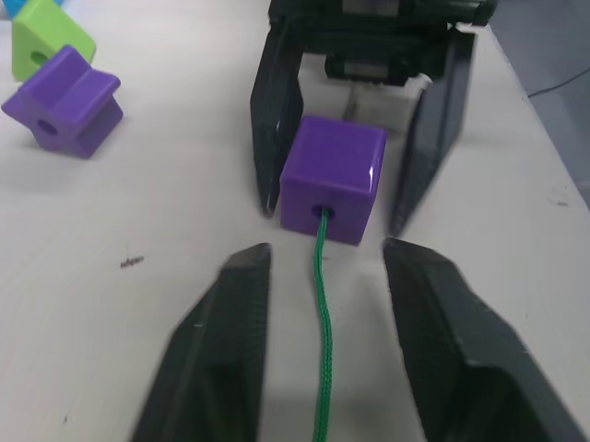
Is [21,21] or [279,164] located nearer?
[279,164]

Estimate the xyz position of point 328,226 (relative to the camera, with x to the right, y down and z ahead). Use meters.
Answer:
(0.011, 0.002, 0.118)

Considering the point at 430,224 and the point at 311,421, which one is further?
the point at 430,224

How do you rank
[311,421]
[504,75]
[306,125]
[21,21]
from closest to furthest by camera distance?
[311,421]
[306,125]
[21,21]
[504,75]

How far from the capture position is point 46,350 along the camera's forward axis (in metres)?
0.101

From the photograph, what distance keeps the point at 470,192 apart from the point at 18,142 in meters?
0.184

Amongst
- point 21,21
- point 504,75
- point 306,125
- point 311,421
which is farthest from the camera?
point 504,75

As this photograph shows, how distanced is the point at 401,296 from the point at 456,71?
0.267 feet

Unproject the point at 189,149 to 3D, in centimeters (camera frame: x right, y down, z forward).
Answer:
(-4.3, -2.8, 14.8)

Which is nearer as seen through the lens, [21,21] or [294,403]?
[294,403]

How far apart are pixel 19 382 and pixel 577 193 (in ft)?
0.648

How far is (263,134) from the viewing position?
0.412 feet

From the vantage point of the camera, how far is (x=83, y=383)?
0.314ft

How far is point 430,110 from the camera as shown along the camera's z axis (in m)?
0.119

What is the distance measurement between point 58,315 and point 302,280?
74 millimetres

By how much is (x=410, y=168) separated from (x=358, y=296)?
0.044 metres

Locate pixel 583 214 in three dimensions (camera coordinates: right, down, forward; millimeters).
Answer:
(109, -2, 135)

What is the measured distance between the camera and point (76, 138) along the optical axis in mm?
134

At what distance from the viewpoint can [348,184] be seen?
104 mm

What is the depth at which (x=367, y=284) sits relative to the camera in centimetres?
11.5

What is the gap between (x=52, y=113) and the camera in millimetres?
128

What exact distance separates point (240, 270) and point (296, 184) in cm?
3.8

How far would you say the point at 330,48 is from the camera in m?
0.141
